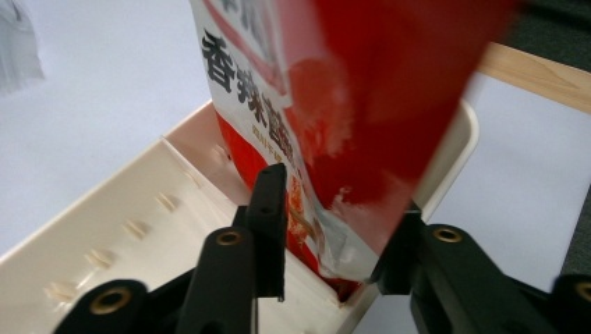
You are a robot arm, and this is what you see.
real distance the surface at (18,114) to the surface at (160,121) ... 13.7 cm
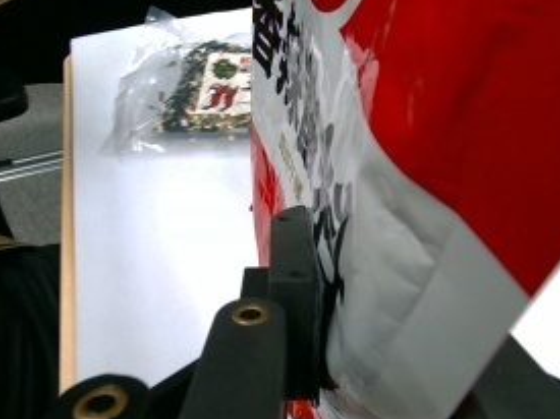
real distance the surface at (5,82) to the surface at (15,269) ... 18.4 cm
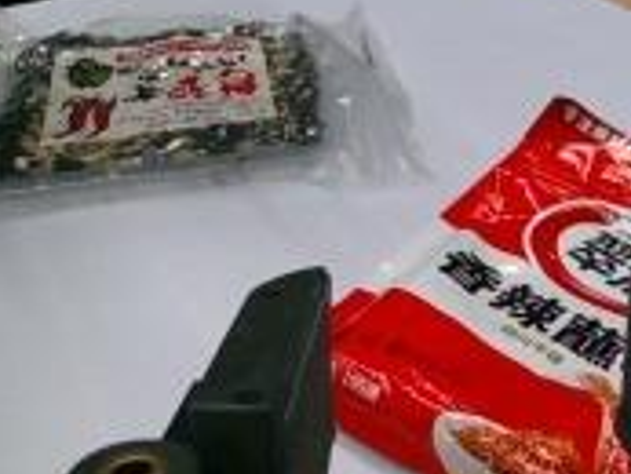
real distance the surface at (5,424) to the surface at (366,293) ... 14.1 cm
